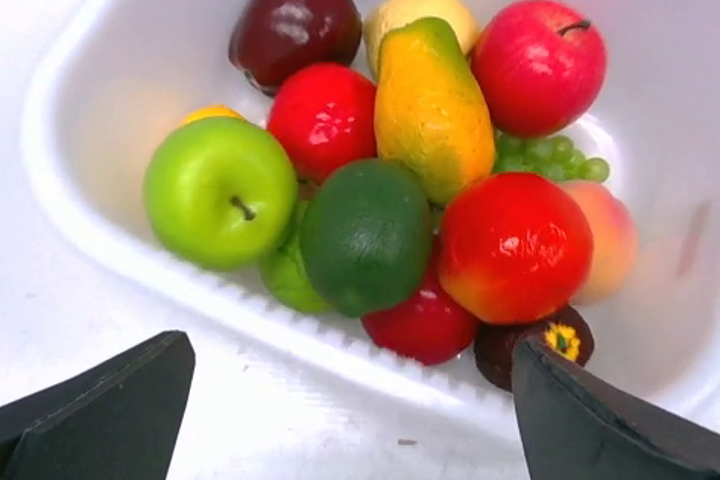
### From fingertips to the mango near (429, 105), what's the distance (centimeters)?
roughly 20.3 centimeters

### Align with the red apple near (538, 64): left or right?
For the red apple near (538, 64), it's right.

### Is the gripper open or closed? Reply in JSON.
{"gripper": "open"}

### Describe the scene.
A white plastic container full of shiny, colourful fruit, possibly artificial, sits on a pale surface. The fruit is red, green, yellow and dark purple, with some small green grapes at one side. Two dark gripper fingers reach in from the bottom corners.

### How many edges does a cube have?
Twelve edges

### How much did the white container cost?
The photo doesn't show what it cost, so I can't tell.

